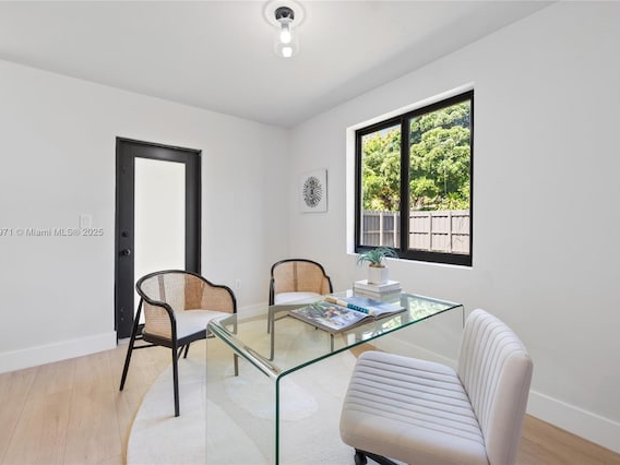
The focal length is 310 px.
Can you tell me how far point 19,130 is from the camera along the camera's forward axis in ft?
7.90

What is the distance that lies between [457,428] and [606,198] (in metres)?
1.39

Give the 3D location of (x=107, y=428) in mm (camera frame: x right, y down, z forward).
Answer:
(-1110, 1073, 1709)

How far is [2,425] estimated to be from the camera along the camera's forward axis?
1.73 m

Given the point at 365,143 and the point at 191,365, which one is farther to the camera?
the point at 365,143

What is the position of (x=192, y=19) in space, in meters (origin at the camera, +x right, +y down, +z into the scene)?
(-0.69, -1.26, 1.83)

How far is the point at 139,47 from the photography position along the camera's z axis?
213 cm

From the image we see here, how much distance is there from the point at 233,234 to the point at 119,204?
1.13 m

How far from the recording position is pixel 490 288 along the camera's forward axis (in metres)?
2.01

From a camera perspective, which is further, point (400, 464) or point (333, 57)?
point (333, 57)

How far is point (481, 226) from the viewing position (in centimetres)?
205

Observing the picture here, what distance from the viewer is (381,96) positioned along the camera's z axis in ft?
8.88

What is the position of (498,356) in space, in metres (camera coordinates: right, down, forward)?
(0.58, 0.38, 0.96)

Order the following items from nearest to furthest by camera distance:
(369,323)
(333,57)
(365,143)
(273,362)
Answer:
(273,362), (369,323), (333,57), (365,143)

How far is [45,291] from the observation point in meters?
2.51

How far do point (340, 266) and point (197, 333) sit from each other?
158 cm

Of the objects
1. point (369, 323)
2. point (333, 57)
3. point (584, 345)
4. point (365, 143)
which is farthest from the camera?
point (365, 143)

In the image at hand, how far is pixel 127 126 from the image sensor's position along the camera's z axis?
112 inches

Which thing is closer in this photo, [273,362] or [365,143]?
[273,362]

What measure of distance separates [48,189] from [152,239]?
2.89ft

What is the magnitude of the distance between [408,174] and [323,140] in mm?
1131

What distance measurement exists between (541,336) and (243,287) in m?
2.79

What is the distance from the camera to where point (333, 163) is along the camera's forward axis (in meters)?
3.22
